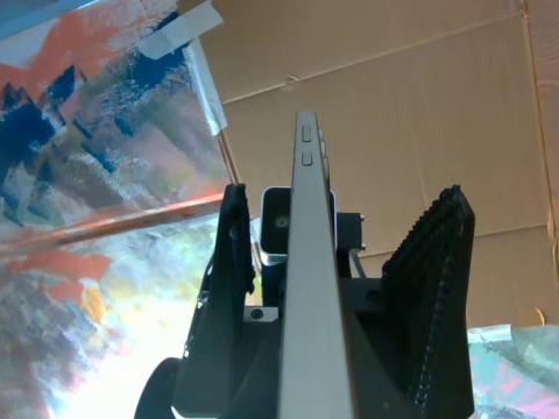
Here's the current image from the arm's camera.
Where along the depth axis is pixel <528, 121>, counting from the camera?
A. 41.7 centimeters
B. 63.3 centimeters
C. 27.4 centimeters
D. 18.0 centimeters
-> B
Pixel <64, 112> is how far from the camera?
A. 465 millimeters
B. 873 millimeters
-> B
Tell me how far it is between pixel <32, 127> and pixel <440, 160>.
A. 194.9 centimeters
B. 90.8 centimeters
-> B
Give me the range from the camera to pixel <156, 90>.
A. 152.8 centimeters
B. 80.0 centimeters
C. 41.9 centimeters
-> B
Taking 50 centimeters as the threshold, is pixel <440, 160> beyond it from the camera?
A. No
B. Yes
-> B
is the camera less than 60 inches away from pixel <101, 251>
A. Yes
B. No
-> A
